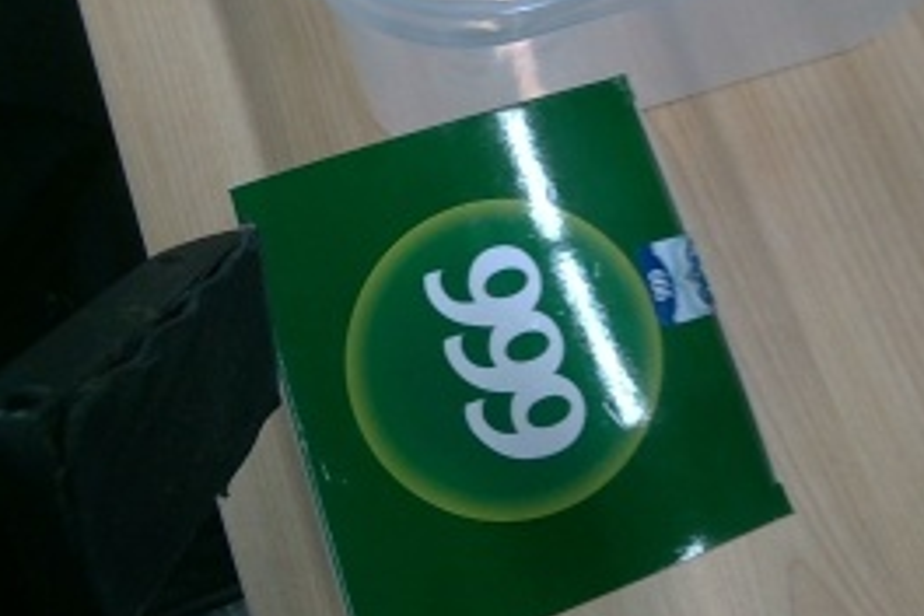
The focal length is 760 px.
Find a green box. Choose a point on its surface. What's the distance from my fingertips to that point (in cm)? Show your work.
Where the fingertips would meet: pixel (622, 250), depth: about 11.2 cm
Green box: pixel (519, 407), depth: about 12.9 cm
Ahead = object depth - fingertip depth = 12.9 - 11.2 = 1.7 cm
Right of the fingertips: about -1.6 cm
Down from the fingertips: about 2.8 cm
Distance = sqrt(ahead^2 + right^2 + down^2) = sqrt(1.7^2 + (-1.6)^2 + 2.8^2) = 3.6 cm
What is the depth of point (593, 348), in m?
0.132
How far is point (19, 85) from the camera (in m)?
0.235
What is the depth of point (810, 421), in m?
0.214
